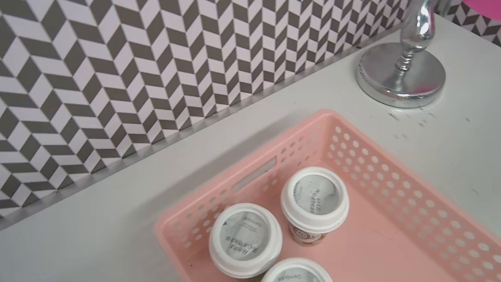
Q: Jaw opening for the yogurt tub seen at <314, 191> (meters)? Digits only.
A: 0.069
Q: What's the straight distance from the pink basket seen at <425, 274> over to the yogurt tub seen at <314, 191> (meters)? Digits only.
A: 0.158
